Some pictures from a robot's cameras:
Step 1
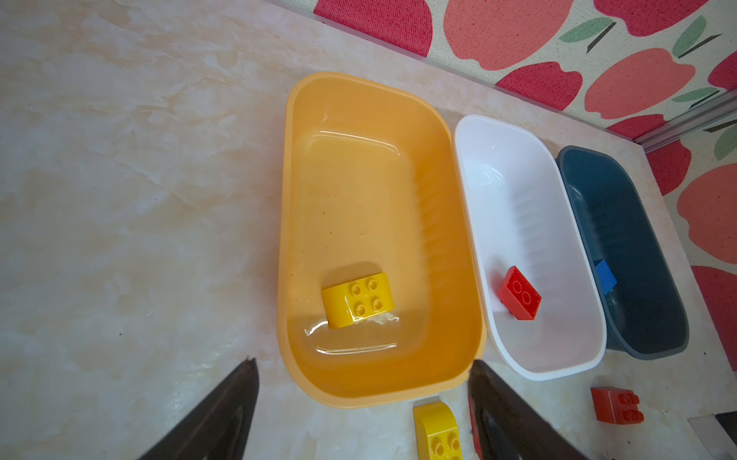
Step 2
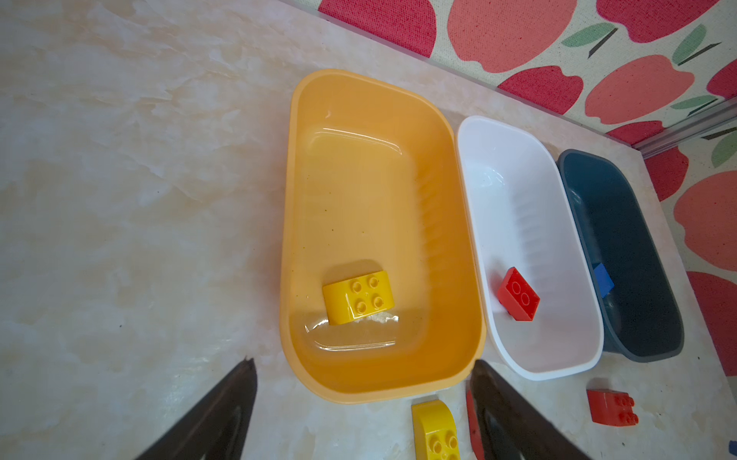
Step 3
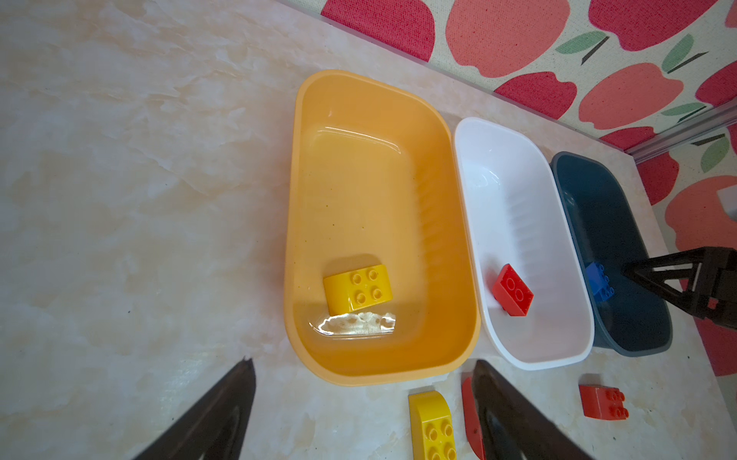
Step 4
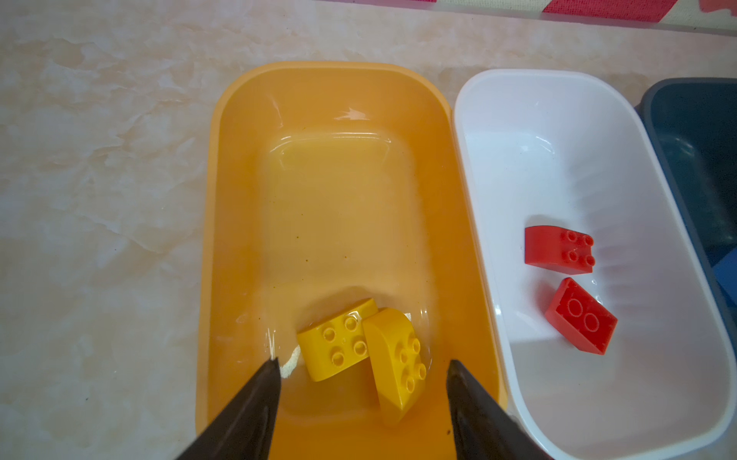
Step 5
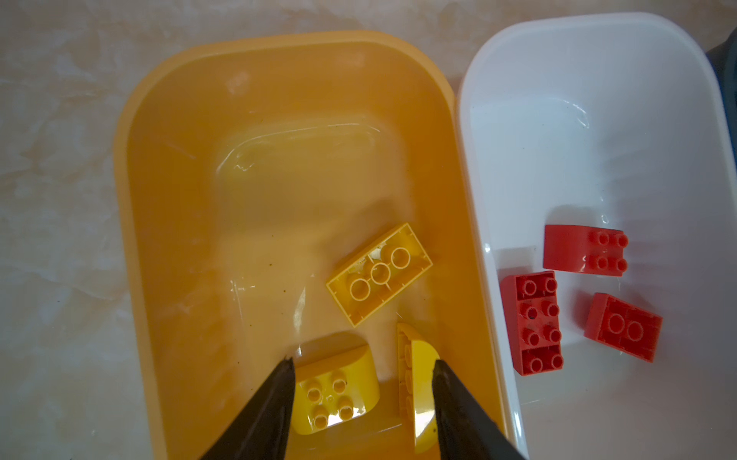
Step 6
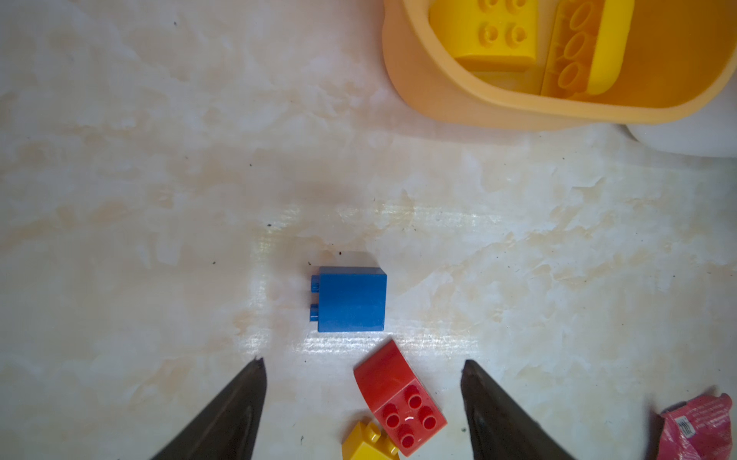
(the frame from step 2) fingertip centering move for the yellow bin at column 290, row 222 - 5 centimetres to the left; 1 centimetre up.
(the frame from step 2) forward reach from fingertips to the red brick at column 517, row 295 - 16 centimetres.
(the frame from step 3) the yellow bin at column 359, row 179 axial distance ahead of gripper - 22 centimetres.
